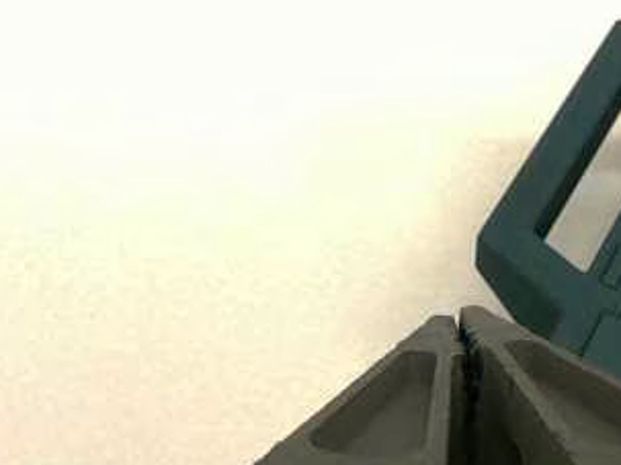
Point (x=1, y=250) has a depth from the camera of 418 mm.
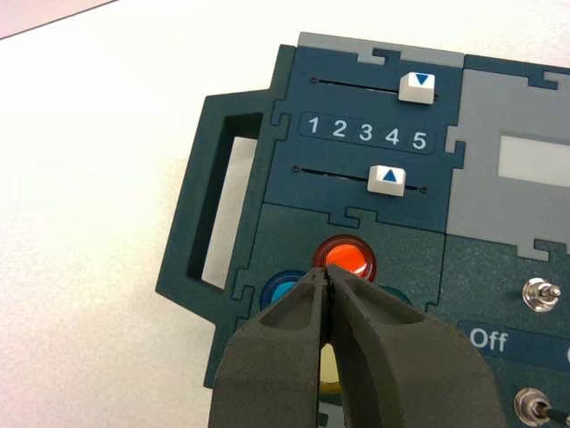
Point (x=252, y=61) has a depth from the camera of 333 mm.
